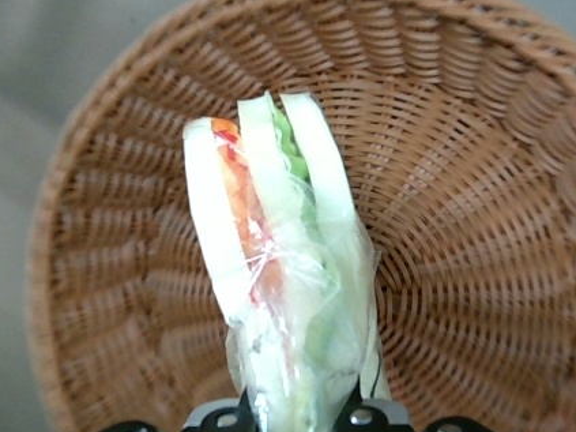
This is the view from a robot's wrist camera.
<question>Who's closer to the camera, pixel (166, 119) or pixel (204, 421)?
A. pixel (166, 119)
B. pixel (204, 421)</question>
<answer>B</answer>
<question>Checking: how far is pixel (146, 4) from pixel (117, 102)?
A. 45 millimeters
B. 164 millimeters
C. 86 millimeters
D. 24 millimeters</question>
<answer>C</answer>
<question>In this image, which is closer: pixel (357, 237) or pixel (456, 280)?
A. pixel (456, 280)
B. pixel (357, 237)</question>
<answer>B</answer>
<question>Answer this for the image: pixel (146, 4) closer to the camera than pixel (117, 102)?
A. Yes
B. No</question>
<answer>B</answer>
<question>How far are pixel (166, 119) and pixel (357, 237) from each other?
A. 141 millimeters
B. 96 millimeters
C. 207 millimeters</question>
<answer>A</answer>
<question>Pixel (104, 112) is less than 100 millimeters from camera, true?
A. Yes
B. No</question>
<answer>B</answer>
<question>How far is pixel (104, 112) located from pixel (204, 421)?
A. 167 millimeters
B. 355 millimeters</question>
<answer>A</answer>
